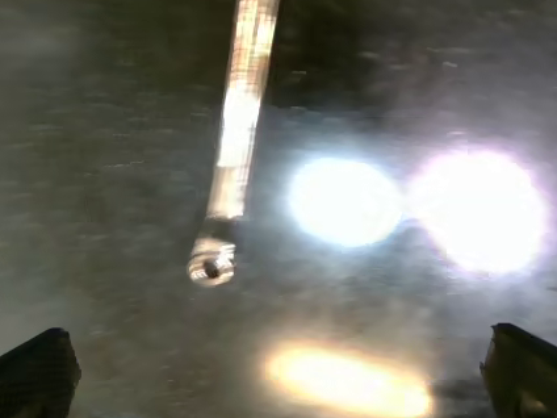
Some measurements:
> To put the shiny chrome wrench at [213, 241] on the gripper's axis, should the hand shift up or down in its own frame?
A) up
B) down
B
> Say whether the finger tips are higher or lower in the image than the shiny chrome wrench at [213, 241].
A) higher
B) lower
B
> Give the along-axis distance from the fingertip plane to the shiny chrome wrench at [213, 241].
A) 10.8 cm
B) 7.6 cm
A
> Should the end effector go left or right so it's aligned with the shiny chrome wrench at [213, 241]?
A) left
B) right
A
